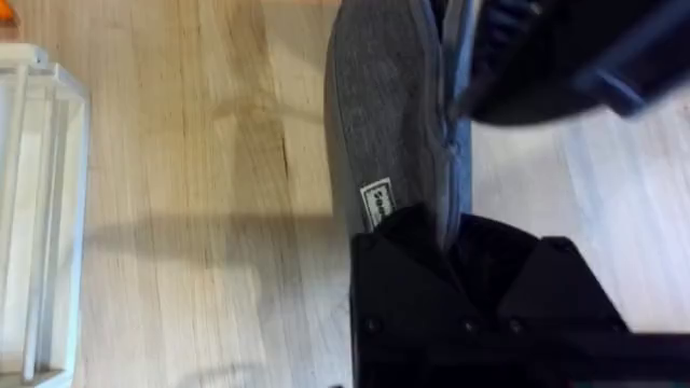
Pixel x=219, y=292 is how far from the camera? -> 10.3 in
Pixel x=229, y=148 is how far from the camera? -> 10.9 in
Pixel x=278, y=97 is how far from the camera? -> 11.4 in
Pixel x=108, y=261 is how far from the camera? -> 9.9 in
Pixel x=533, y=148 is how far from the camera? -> 12.7 in
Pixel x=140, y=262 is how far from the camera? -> 10.0 in
